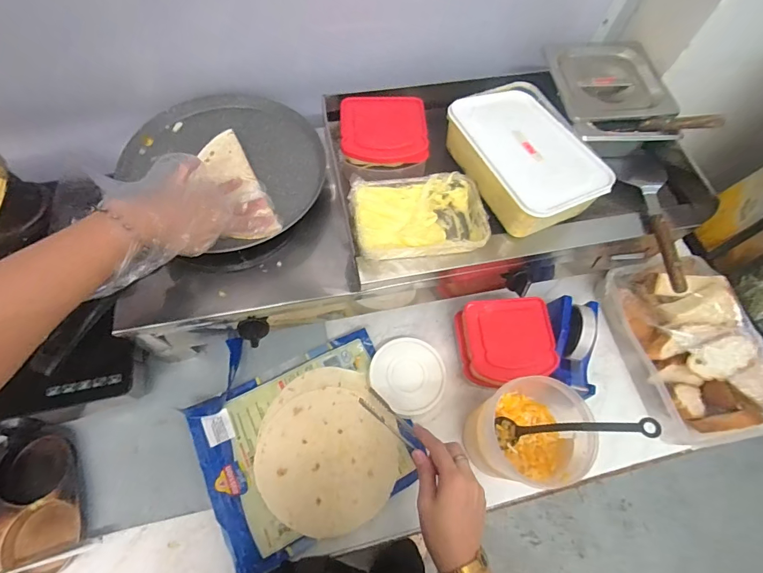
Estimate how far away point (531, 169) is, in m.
0.517
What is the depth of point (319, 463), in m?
0.568
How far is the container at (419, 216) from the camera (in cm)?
53.4
